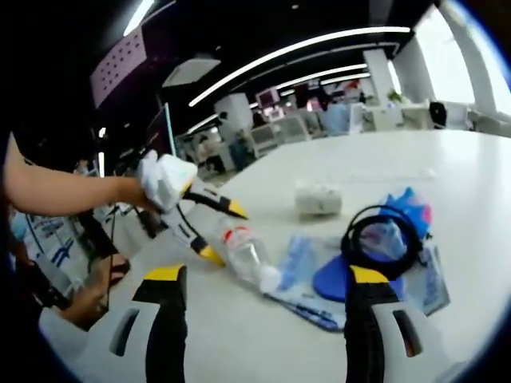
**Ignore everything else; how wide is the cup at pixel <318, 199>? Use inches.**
2.1 inches

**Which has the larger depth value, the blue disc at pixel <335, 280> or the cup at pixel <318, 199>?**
the cup

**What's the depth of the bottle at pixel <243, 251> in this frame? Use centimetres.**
21.2 centimetres

